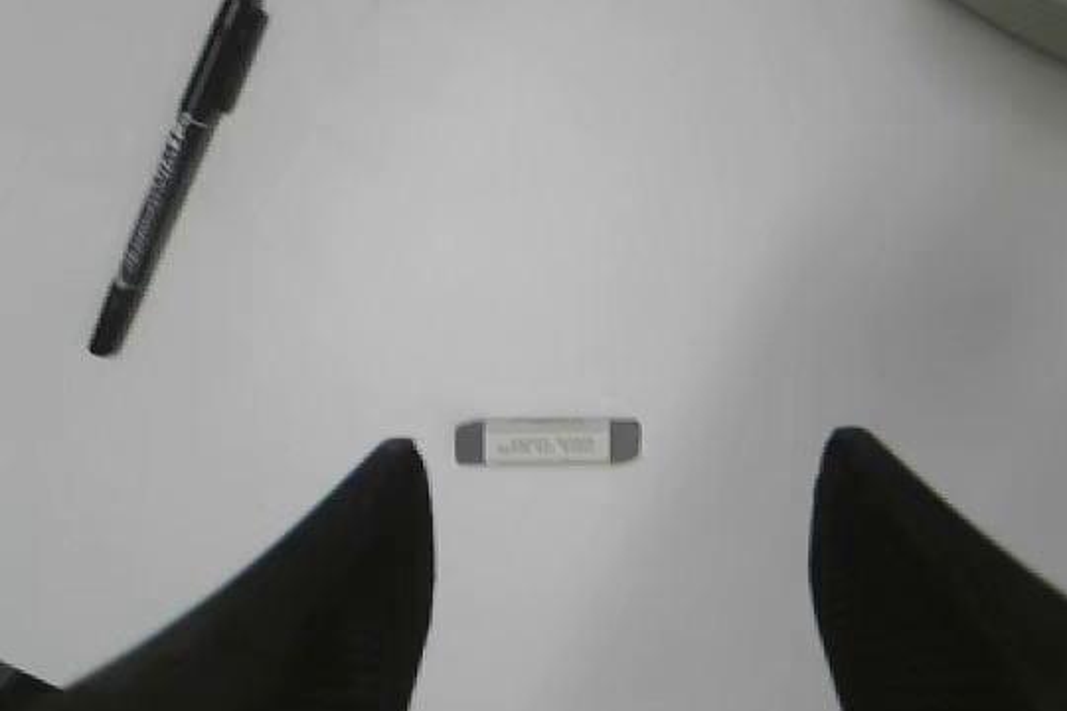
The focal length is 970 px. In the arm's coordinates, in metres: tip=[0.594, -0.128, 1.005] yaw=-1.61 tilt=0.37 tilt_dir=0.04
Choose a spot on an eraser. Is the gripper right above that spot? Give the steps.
Eraser: pixel (498, 443)
Going straight down, the gripper lands at: (634, 341)
Gap right in the picture: about -0.048 m
Gap up in the picture: about -0.035 m
Picture right, in the arm's axes = (cos(yaw), sin(yaw)) = (cos(-1.61), sin(-1.61)) = (-0.039, -0.999)
Picture up, in the arm's axes = (-sin(yaw), cos(yaw)) = (0.999, -0.039)
Move = gap right * picture right + gap up * picture up = -0.048 * (-0.039, -0.999) + (-0.035) * (0.999, -0.039) = (-0.033, 0.049) m
Goal = tip + move = (0.594, -0.128) + (-0.033, 0.049) = (0.561, -0.079) m
Length of the move = sqrt((-0.033)^2 + 0.049^2) = 0.059 m
Lined up (within 0.02 m)? 0.059 >= 0.02, so no
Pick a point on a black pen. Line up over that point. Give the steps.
Black pen: pixel (240, 24)
Going straight down, the gripper lands at: (634, 341)
Gap right in the picture: about -0.133 m
Gap up in the picture: about 0.110 m
Picture right, in the arm's axes = (cos(yaw), sin(yaw)) = (cos(-1.61), sin(-1.61)) = (-0.039, -0.999)
Picture up, in the arm's axes = (-sin(yaw), cos(yaw)) = (0.999, -0.039)
Move = gap right * picture right + gap up * picture up = -0.133 * (-0.039, -0.999) + 0.110 * (0.999, -0.039) = (0.115, 0.129) m
Goal = tip + move = (0.594, -0.128) + (0.115, 0.129) = (0.709, 0.001) m
Length of the move = sqrt(0.115^2 + 0.129^2) = 0.173 m
Lined up before moving (within 0.02 m)? 0.173 >= 0.02, so no
